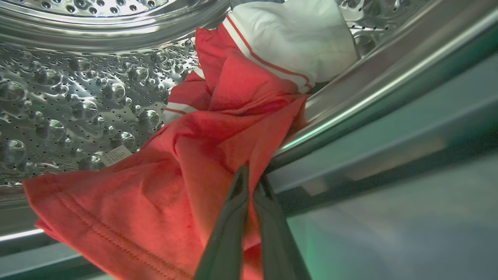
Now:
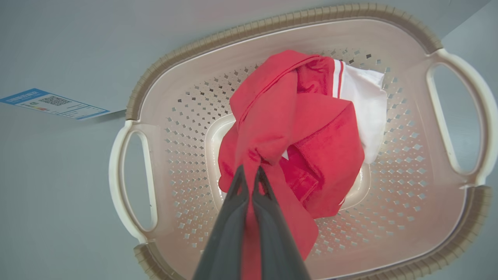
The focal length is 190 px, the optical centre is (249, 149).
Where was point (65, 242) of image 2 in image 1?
out of view
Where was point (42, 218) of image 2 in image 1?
out of view
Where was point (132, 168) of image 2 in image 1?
out of view
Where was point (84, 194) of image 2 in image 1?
out of view
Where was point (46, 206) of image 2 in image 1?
out of view
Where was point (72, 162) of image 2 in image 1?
out of view
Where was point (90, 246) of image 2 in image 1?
out of view
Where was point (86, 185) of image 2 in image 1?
out of view
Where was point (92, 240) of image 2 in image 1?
out of view
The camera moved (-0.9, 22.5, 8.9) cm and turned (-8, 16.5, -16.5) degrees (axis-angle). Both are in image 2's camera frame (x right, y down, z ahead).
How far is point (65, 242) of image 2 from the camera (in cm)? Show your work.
Same point in image 1: out of view, so can't triangulate
Depth: about 28.4 cm
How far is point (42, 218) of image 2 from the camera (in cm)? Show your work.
Same point in image 1: out of view, so can't triangulate
Depth: about 28.1 cm
